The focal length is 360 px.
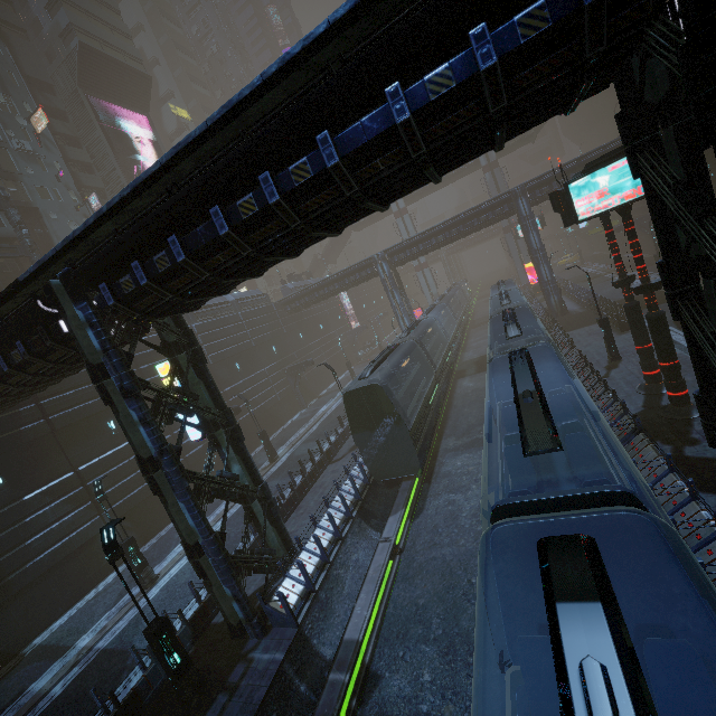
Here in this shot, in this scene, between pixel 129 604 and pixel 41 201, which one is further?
pixel 41 201

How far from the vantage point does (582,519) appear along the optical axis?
459 cm

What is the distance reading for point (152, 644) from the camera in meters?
9.58

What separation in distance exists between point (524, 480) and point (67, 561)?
22.5 m

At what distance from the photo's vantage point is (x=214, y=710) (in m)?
9.40

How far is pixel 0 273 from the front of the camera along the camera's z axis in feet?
102

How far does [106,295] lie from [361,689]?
39.7 feet

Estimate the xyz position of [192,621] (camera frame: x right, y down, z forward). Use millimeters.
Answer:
(-5610, 8958, 12172)

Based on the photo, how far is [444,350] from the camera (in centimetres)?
2831

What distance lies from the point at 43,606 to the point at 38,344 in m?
14.7

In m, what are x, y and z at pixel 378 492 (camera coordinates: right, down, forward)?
(1.00, 6.53, 17.33)

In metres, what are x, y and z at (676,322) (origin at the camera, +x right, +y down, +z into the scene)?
(18.75, -2.08, 21.09)

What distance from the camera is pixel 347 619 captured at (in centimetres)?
1162

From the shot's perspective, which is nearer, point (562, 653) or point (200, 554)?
point (562, 653)

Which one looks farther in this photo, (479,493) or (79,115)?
(79,115)

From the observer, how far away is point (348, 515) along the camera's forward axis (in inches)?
599

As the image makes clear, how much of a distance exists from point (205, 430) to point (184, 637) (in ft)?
21.9

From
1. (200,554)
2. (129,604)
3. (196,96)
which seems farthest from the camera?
(196,96)

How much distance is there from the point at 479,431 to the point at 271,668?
1482cm

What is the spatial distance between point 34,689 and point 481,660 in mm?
16107

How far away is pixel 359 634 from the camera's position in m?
10.2

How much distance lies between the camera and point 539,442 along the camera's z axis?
603cm

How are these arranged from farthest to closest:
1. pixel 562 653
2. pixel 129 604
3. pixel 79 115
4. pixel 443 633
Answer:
pixel 79 115
pixel 129 604
pixel 443 633
pixel 562 653
